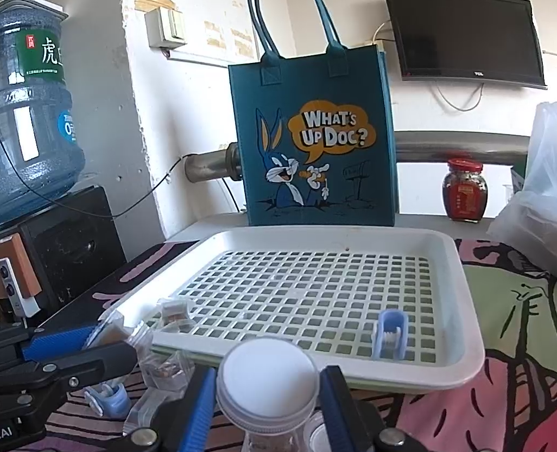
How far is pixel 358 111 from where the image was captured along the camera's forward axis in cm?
49.2

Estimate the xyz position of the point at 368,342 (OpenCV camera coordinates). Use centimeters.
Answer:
(6.9, 8.6, 23.4)

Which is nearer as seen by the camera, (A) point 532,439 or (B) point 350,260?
(A) point 532,439

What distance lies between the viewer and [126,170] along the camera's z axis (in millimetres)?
616

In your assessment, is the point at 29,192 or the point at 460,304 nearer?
the point at 460,304

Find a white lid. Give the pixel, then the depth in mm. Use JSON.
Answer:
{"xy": [267, 382], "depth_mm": 114}

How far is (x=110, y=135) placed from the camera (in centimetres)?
59.8

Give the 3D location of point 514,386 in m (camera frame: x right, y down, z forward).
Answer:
(0.168, 0.102, 0.169)

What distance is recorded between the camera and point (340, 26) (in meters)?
1.419

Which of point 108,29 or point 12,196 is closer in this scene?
point 12,196

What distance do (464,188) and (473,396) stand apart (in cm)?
40.5

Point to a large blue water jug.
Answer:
[12,122]

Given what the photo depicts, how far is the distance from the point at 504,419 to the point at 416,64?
61.20 inches

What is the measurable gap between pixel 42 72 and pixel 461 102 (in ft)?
5.317

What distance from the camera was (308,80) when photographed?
0.513 meters

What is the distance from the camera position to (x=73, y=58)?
557 millimetres

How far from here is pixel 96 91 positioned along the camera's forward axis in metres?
0.572

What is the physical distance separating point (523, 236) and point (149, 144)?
634 mm

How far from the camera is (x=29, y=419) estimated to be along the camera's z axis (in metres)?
0.081
